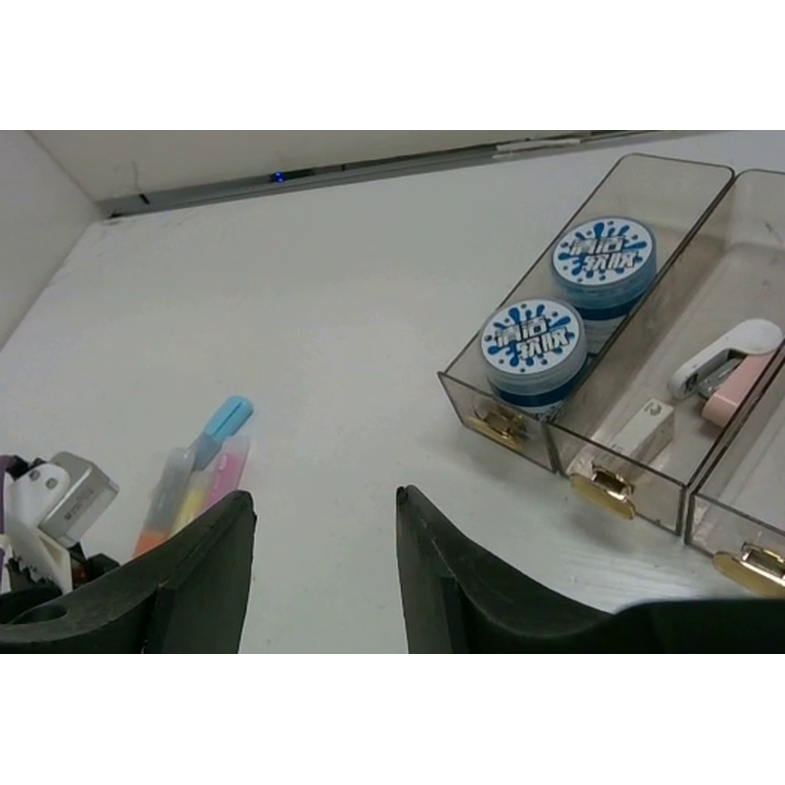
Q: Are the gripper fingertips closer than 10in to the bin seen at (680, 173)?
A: no
